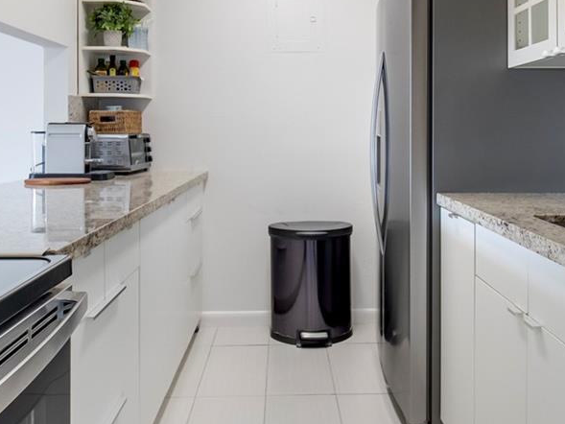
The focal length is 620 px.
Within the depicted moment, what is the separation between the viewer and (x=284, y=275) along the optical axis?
3.42 metres

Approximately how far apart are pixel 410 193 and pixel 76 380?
1320 mm

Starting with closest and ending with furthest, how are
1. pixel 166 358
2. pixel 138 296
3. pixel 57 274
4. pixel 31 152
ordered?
pixel 57 274
pixel 138 296
pixel 166 358
pixel 31 152

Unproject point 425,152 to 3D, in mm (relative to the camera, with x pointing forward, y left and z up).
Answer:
(2215, -522, 231)

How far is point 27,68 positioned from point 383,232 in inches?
82.1

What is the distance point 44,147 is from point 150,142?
0.79 m

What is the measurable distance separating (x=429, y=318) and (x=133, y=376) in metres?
1.04

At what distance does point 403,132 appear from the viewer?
226 centimetres

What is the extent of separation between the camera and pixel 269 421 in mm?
2573

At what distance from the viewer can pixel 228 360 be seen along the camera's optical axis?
10.7ft

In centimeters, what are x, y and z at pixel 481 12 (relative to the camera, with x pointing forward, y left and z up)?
(215, -72, 73)

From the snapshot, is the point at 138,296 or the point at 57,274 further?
the point at 138,296

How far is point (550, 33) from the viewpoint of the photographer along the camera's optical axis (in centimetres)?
181

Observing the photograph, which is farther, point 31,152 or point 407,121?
point 31,152

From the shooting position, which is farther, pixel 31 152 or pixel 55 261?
pixel 31 152

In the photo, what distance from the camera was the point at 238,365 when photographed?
3.18 metres

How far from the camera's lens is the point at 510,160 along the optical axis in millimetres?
2196

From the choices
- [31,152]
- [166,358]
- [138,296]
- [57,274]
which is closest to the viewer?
[57,274]

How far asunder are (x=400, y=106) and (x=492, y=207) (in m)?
0.64

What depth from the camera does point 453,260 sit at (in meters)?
2.10

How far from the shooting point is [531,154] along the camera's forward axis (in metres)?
2.20

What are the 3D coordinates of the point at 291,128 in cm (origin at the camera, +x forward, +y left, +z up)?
(373, -6, 54)

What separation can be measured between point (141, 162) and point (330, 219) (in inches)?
46.8
